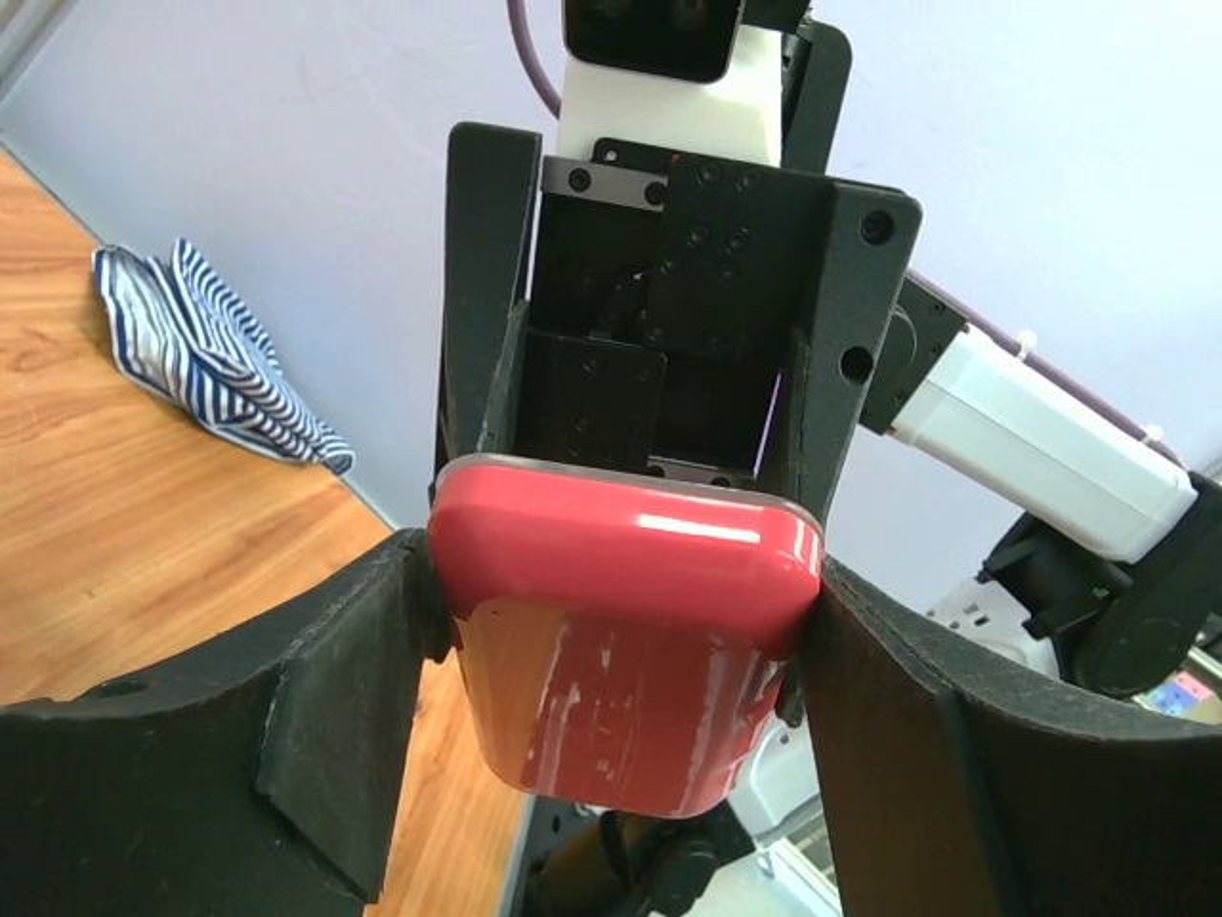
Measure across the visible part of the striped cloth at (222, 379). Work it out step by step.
True size ~ 22.2 cm
Opposite edges: (103, 249), (296, 461)
Apparent size = sqrt((296 - 103)**2 + (461 - 249)**2) = 287 px
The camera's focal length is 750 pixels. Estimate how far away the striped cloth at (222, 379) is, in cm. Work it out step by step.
Depth = focal length * true size / apparent size = 750 * 22.2 / 287 = 58.0 cm
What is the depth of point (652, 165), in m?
0.183
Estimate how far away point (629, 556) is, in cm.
11.4
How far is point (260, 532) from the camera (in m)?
0.504
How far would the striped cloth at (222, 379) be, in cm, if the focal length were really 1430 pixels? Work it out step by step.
Depth = focal length * true size / apparent size = 1430 * 22.2 / 287 = 110.6 cm
